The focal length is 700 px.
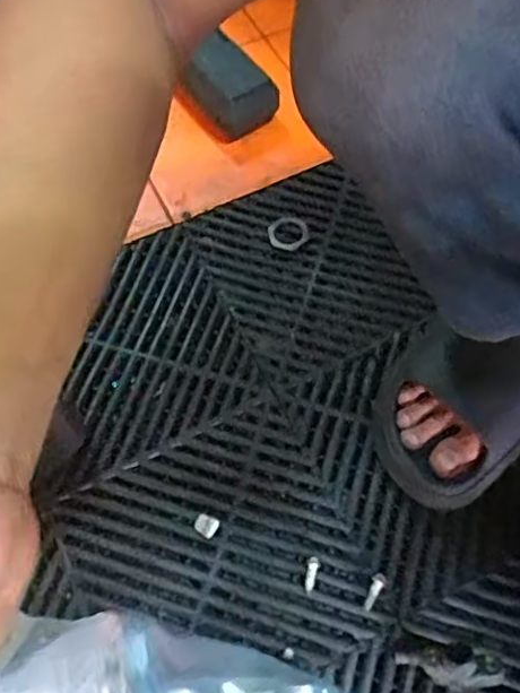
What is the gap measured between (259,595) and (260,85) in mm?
474

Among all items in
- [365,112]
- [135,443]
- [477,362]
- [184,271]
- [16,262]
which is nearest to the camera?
[16,262]

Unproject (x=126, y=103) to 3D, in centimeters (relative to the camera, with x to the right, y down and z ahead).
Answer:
(-5.2, -9.5, 27.0)

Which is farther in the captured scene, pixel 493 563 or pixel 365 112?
pixel 493 563

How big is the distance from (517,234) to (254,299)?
0.34 m

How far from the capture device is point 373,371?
0.62 m

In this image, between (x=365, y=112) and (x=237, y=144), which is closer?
(x=365, y=112)

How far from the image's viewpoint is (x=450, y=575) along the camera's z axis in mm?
536

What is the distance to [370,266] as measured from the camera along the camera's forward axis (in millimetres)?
661

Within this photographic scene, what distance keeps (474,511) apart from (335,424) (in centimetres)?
12.8

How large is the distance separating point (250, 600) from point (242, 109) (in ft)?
1.51

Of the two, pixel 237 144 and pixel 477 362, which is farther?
pixel 237 144

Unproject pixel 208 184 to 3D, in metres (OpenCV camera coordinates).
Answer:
(-0.052, -0.163, 0.699)

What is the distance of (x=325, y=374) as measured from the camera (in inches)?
24.10

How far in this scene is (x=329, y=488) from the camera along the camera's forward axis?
1.872 ft

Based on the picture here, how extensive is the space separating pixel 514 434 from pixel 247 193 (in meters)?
0.35

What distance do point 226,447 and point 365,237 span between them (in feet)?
0.81

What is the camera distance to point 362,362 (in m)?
0.62

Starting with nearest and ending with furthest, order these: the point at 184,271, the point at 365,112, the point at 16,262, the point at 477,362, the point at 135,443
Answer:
1. the point at 16,262
2. the point at 365,112
3. the point at 477,362
4. the point at 135,443
5. the point at 184,271

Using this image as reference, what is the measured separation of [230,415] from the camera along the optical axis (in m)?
0.60

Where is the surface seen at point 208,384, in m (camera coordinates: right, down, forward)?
(-0.044, 0.033, 0.609)

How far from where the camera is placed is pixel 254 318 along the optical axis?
25.20 inches

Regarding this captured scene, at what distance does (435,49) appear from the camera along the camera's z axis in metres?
0.22
